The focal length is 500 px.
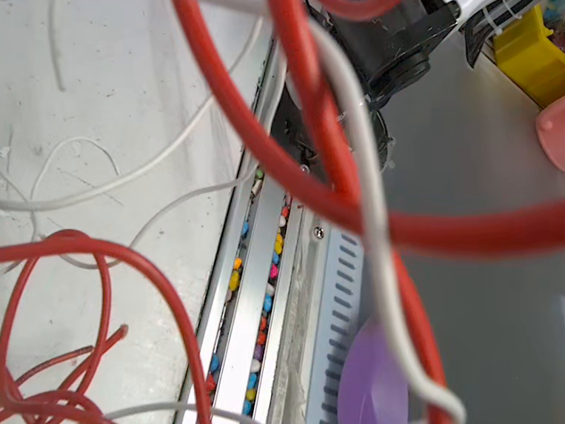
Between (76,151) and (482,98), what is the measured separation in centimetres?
56.3

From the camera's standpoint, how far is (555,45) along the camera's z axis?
2.325ft

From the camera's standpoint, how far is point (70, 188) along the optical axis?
1.012ft

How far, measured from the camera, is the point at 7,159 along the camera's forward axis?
0.959 feet

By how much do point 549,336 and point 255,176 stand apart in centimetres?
41.3

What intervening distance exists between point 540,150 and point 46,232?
700 millimetres

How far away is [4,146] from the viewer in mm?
294

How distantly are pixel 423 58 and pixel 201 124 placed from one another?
171 mm

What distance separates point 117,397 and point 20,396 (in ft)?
0.16

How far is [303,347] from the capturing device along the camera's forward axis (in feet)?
1.22

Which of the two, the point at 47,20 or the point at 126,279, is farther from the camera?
the point at 47,20

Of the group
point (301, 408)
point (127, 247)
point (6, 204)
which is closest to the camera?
point (6, 204)

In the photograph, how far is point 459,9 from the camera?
13.75 inches

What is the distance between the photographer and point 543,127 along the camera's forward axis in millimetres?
740

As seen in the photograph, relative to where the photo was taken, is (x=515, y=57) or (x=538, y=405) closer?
(x=538, y=405)

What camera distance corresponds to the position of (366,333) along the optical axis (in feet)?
1.28

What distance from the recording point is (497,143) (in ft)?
2.18

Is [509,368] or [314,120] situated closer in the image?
[314,120]

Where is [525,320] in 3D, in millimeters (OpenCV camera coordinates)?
(275, 113, 562)

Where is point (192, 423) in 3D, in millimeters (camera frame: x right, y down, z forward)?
(-53, 118, 311)

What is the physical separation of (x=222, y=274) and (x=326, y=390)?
0.366 feet

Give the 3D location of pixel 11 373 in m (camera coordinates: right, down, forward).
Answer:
(-0.135, 0.075, 0.261)

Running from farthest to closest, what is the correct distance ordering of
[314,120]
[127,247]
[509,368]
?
1. [509,368]
2. [127,247]
3. [314,120]
